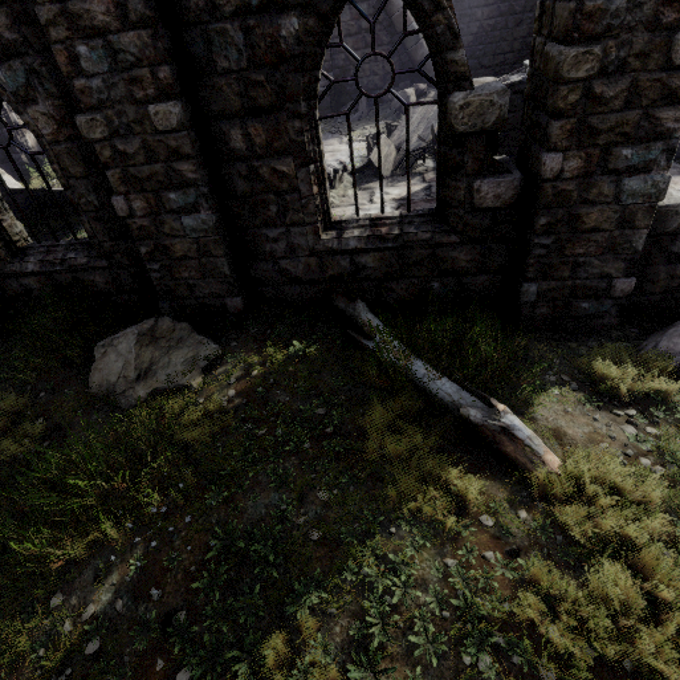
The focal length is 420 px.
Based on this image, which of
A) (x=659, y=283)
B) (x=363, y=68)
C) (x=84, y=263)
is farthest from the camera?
(x=363, y=68)

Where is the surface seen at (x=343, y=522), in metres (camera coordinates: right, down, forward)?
(0.02, 1.63, 3.78)

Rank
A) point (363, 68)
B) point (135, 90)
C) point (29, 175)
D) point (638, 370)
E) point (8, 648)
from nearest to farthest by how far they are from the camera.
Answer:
point (8, 648) < point (135, 90) < point (638, 370) < point (29, 175) < point (363, 68)

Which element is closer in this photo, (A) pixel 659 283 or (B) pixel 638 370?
(B) pixel 638 370

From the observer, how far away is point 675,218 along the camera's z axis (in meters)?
5.44

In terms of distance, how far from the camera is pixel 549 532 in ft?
12.0

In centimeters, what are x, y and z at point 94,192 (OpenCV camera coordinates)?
(-350, -208, 583)

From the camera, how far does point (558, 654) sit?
114 inches

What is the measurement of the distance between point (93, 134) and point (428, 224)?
174 inches

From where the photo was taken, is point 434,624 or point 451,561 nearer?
point 434,624

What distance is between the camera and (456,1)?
1913cm

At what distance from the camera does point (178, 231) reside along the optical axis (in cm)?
574

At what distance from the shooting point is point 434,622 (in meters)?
3.22

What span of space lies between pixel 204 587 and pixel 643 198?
20.1 feet

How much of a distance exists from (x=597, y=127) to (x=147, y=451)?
588 cm

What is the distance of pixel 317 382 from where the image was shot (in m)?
5.25

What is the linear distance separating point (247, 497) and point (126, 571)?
1.24 m

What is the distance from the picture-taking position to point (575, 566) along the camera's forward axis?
347 centimetres

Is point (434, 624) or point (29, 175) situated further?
point (29, 175)

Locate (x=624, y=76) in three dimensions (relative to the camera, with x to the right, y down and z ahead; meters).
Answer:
(2.80, -2.61, 4.38)

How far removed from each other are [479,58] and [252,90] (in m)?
20.2

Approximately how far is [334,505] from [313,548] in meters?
0.46

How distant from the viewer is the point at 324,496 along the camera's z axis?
4.02 metres
